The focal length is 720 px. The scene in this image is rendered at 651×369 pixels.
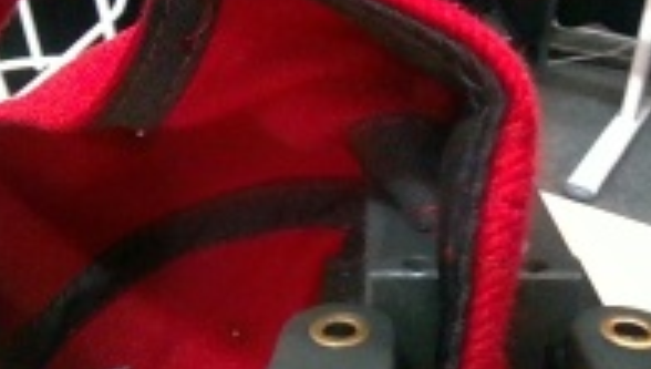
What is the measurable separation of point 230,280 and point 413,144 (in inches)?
2.82

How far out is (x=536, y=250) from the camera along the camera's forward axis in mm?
82

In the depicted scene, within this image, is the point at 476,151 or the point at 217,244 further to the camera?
the point at 217,244

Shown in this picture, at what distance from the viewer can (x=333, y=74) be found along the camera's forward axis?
0.14 metres

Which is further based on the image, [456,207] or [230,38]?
[230,38]

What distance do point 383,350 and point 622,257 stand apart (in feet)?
1.62

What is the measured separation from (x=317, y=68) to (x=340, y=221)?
0.04 metres

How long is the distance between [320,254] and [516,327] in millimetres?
94

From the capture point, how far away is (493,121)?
80 millimetres

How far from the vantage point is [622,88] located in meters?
1.95

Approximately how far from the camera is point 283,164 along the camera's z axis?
163 millimetres

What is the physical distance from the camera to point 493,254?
0.07 meters

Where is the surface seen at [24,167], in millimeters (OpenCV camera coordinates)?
(-60, -3, 148)

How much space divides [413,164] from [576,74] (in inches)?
81.02

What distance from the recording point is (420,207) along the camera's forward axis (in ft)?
0.32

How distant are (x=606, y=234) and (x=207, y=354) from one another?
436 millimetres

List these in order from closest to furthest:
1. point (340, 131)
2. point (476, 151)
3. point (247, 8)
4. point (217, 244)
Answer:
point (476, 151)
point (247, 8)
point (340, 131)
point (217, 244)

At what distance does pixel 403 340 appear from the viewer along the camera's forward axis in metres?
0.08

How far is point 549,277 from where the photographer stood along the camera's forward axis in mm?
77

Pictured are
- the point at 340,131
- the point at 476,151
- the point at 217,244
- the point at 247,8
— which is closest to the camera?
the point at 476,151

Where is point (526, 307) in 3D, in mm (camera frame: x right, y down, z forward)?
(22, 13, 78)

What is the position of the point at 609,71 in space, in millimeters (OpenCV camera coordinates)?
(823, -327, 2038)
